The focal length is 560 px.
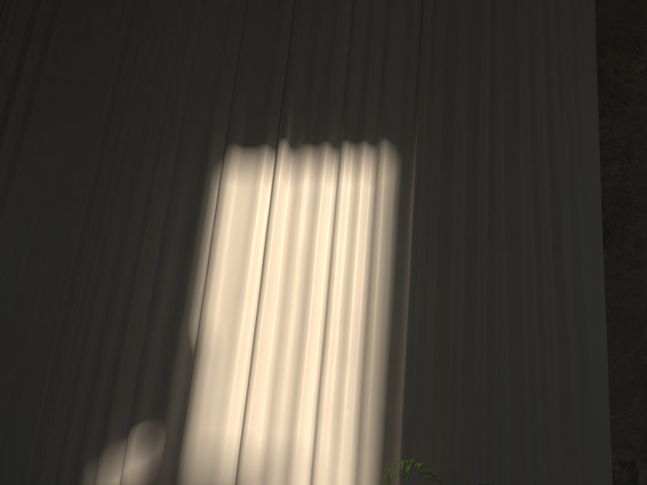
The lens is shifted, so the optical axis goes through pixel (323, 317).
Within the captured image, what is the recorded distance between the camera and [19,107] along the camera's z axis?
6643mm

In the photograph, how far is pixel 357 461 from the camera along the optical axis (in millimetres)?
4673

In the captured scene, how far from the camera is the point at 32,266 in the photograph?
5932 mm

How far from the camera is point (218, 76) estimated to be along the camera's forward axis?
6051 mm

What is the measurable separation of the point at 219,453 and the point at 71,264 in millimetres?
2578

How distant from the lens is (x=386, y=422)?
475cm

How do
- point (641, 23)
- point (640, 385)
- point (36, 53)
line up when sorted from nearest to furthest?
point (640, 385)
point (641, 23)
point (36, 53)

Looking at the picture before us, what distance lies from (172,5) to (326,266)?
3.82 metres

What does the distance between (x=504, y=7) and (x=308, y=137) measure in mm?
2338

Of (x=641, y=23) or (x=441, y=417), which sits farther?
(x=641, y=23)

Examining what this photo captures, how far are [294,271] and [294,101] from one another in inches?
73.8

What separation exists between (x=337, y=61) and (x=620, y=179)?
2996mm

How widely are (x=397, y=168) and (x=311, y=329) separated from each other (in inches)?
69.7

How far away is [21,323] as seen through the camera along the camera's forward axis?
19.0 feet

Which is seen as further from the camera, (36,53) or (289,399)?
(36,53)

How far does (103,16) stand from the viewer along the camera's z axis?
6.67 meters

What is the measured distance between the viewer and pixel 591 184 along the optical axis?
4.88m

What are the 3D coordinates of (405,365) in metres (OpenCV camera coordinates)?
(0.69, 0.41, 4.72)

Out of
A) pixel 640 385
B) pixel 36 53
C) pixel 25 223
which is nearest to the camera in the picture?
pixel 640 385

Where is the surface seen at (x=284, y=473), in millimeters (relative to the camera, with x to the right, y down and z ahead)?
(-340, 1348, 4782)

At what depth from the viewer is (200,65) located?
20.1 ft

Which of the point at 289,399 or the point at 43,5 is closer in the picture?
the point at 289,399

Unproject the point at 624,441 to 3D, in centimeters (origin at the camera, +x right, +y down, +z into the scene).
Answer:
(240, 99, 443)
